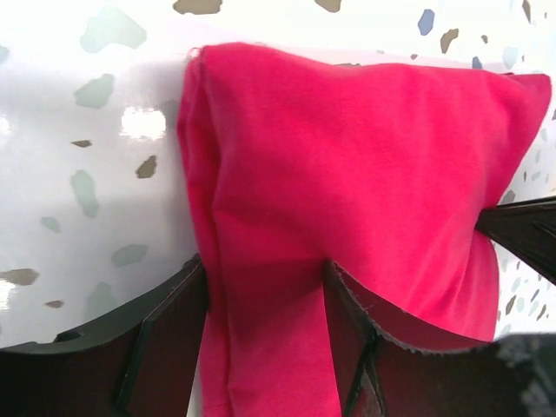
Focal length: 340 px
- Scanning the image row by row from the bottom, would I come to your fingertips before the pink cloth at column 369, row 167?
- Yes.
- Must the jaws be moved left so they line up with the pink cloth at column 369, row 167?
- No.
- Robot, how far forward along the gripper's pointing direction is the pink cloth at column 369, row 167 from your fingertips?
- 2.4 cm.
